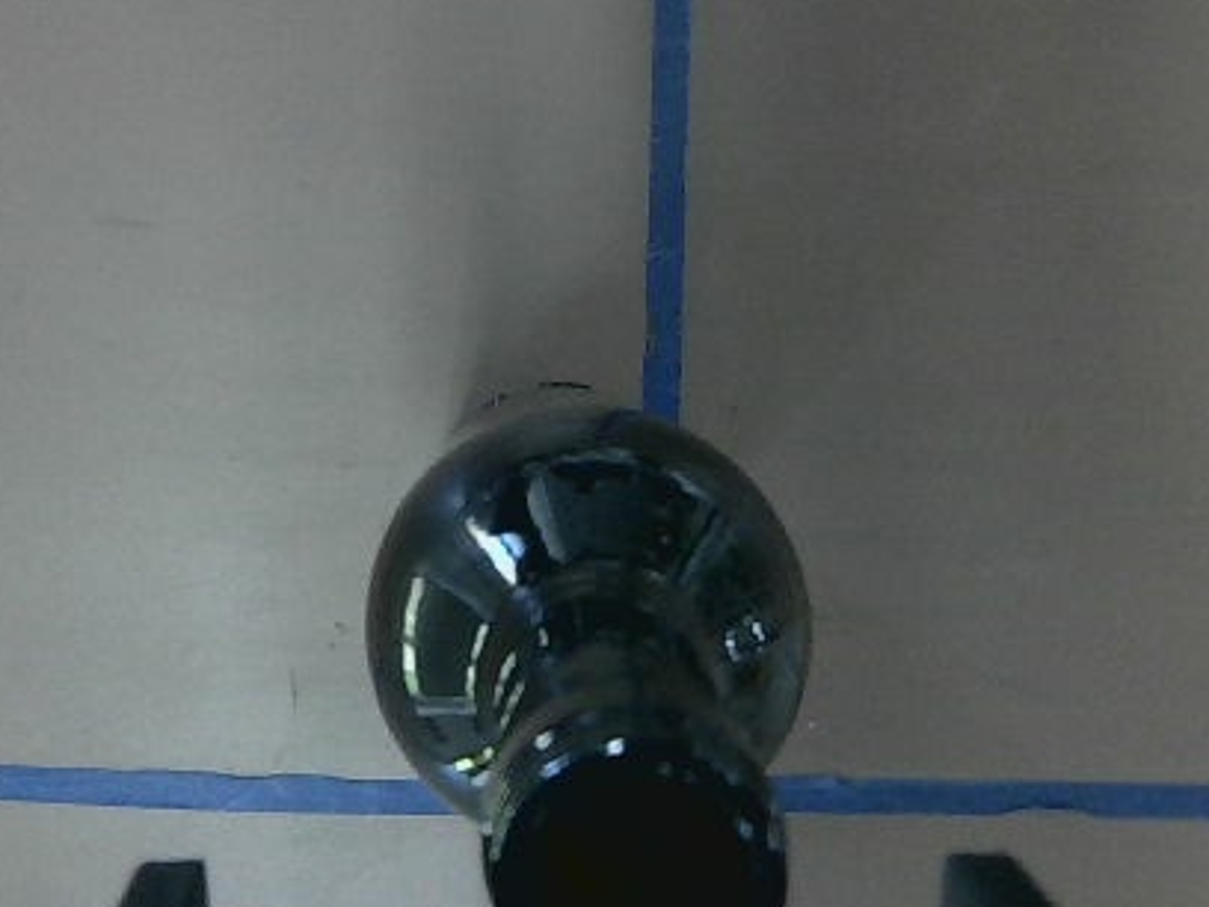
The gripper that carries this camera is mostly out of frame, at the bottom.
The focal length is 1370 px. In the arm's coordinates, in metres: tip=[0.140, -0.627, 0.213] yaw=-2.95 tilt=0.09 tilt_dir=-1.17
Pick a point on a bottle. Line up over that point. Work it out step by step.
Bottle: pixel (588, 606)
Going straight down, the gripper lands at: (567, 903)
Error right in the image ≈ 0.004 m
Error up in the image ≈ 0.033 m
Image right, in the arm's axes = (cos(yaw), sin(yaw)) = (cos(-2.95), sin(-2.95)) = (-0.982, -0.190)
Image up, in the arm's axes = (-sin(yaw), cos(yaw)) = (0.190, -0.982)
Move = error right · image right + error up · image up = 0.004 · (-0.982, -0.190) + 0.033 · (0.190, -0.982) = (0.002, -0.033) m
Goal = tip + move = (0.140, -0.627) + (0.002, -0.033) = (0.142, -0.660) m
Distance to move = √(0.002² + (-0.033)²) = 0.033 m
Lined up before the move (within 0.02 m)? 0.033 ≥ 0.02, so no
